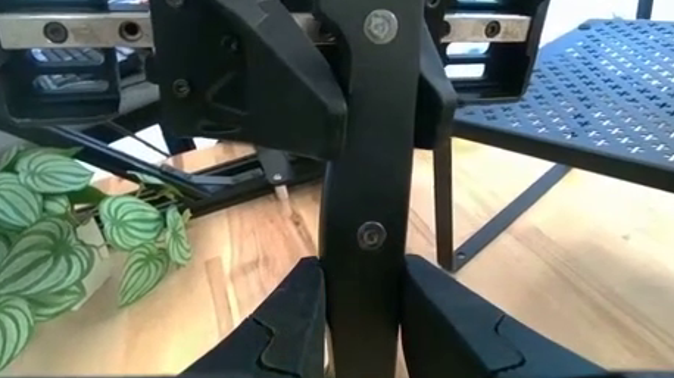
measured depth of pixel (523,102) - 30.9 centimeters
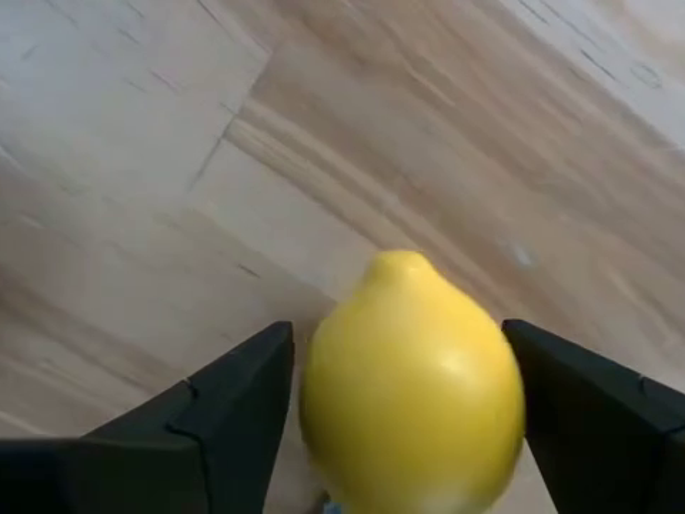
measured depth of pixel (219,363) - 8.2 centimeters
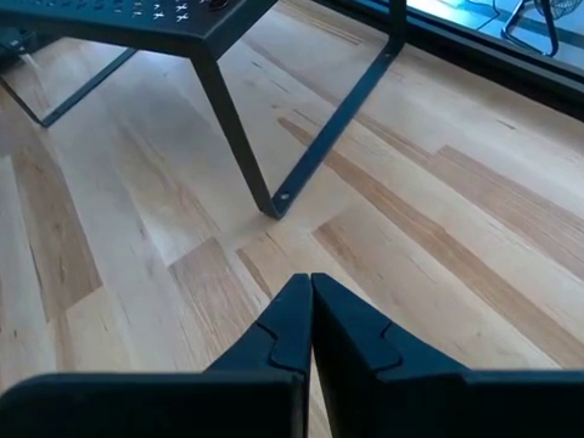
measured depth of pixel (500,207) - 23.9 centimeters
